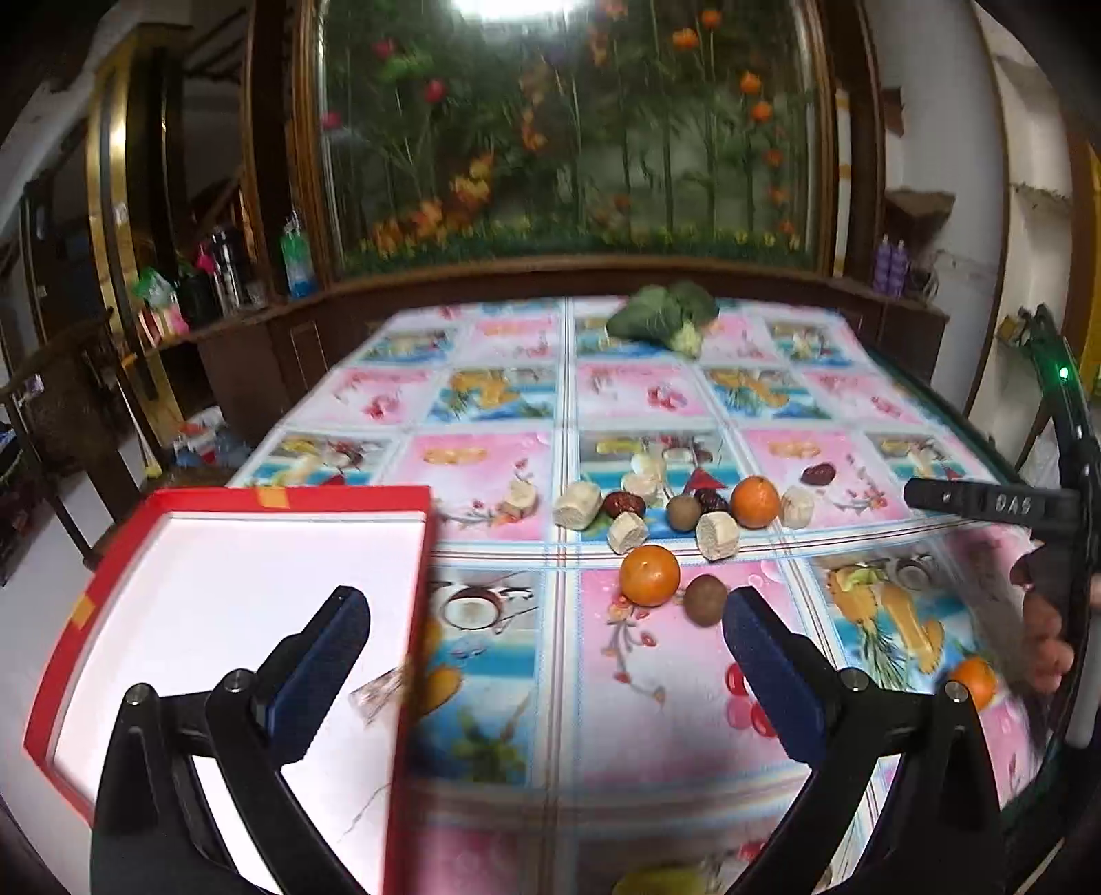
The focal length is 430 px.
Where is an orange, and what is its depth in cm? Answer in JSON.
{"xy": [647, 573], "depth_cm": 20.2}
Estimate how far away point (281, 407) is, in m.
1.346
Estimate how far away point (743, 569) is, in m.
0.226
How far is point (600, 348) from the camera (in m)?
0.514
